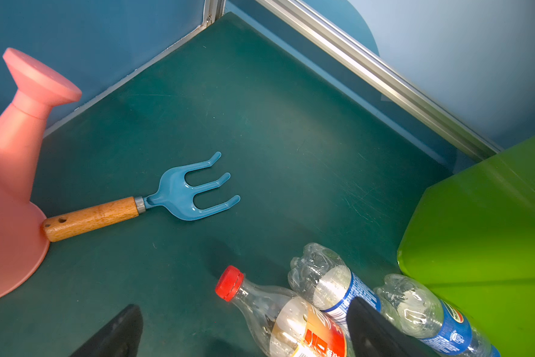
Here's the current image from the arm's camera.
### To pan the camera from the red-capped bottle at column 284, row 311 toward the blue hand rake at column 175, row 195, which way should it not turn, right or left?
right

### Which of the blue hand rake at column 175, row 195 or the red-capped bottle at column 284, row 311 would come nearer the other if slid rightward in the camera's view?
the blue hand rake

### Reading the image line by line, starting at the top like a page of text, which of the red-capped bottle at column 284, row 311 or the blue hand rake at column 175, row 195 comes earlier?
the blue hand rake

